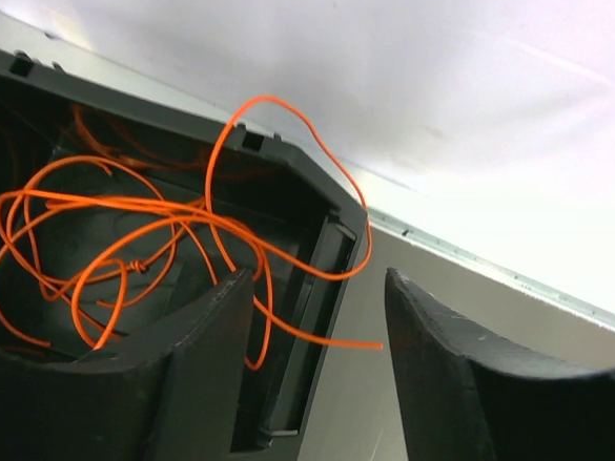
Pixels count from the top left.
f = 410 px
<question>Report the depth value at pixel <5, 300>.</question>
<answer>Roughly 207 millimeters</answer>
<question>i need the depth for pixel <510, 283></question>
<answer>Roughly 232 millimeters</answer>
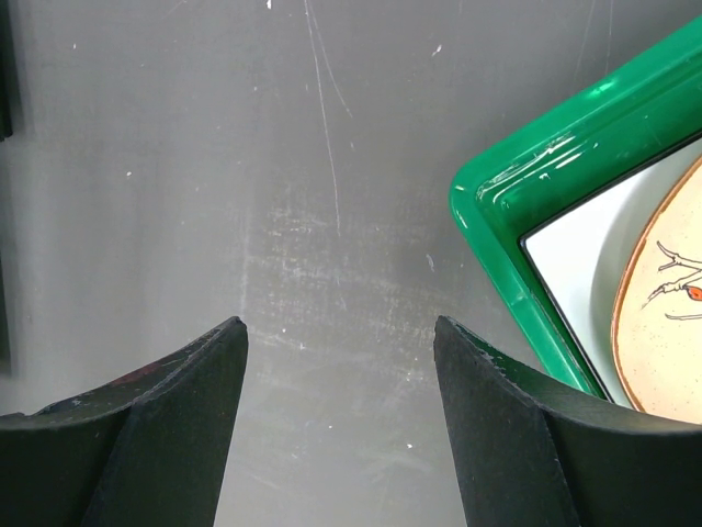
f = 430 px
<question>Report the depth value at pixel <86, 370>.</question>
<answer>Roughly 368 millimeters</answer>
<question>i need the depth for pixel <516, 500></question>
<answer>Roughly 78 millimeters</answer>
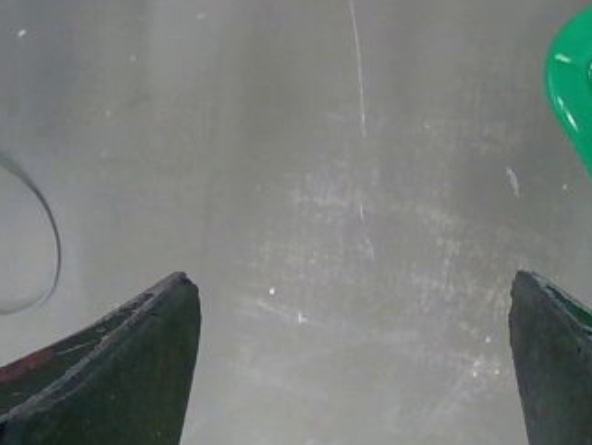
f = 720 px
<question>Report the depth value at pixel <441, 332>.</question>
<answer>Roughly 276 millimeters</answer>
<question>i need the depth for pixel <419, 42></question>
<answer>Roughly 261 millimeters</answer>
